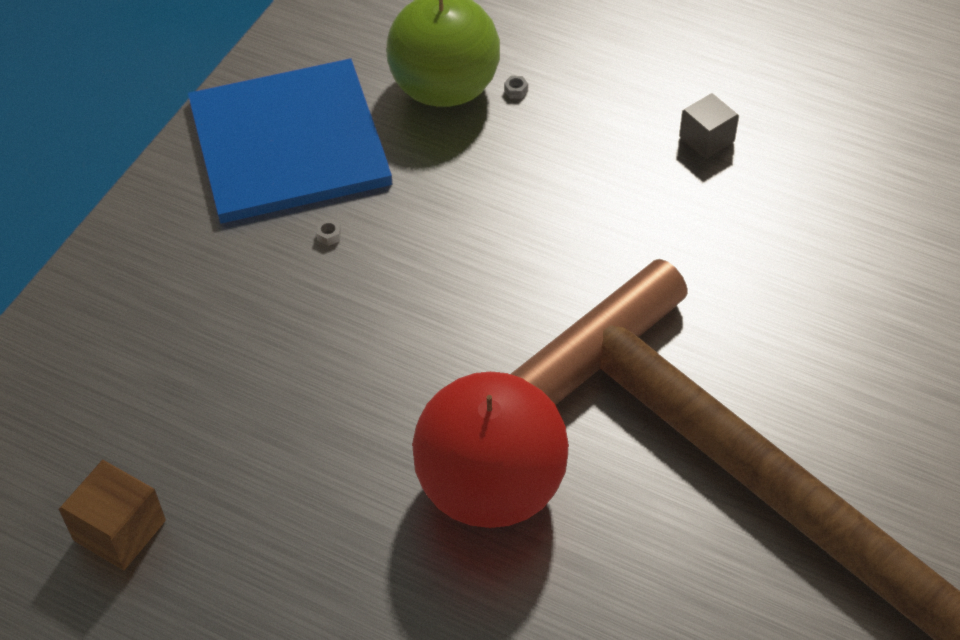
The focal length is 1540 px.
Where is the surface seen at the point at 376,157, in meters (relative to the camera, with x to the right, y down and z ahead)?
(-0.060, -0.094, 0.893)

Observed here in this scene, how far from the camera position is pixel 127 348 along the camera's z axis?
2.702 feet

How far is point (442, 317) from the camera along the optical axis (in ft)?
2.731

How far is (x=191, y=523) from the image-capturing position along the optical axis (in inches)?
29.86

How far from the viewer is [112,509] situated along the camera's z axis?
0.727m

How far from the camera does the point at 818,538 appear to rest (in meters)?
0.730

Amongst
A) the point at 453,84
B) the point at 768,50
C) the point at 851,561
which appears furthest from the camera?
the point at 768,50

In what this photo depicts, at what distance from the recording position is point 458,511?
72.0cm

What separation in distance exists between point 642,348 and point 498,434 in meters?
0.116

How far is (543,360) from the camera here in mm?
782

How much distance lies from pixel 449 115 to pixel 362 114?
0.172ft

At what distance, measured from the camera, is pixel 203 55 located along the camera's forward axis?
2.026 m

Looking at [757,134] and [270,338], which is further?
[757,134]

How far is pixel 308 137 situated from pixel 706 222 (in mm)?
237

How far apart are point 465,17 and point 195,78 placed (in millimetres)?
1179

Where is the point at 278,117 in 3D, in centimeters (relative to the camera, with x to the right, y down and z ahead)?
(-12.0, -12.0, 91.4)

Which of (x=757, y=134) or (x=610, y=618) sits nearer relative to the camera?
(x=610, y=618)
